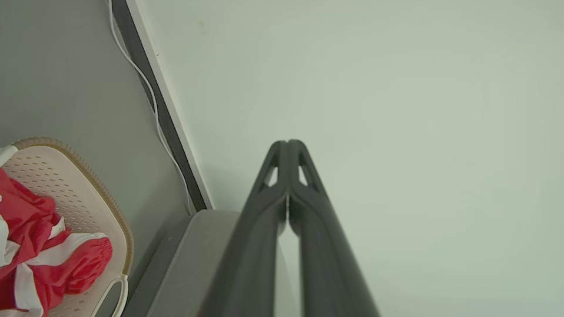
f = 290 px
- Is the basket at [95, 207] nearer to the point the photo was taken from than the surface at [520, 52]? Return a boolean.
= True
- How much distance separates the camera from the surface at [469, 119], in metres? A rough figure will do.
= 0.62
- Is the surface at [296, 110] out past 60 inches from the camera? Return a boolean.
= False
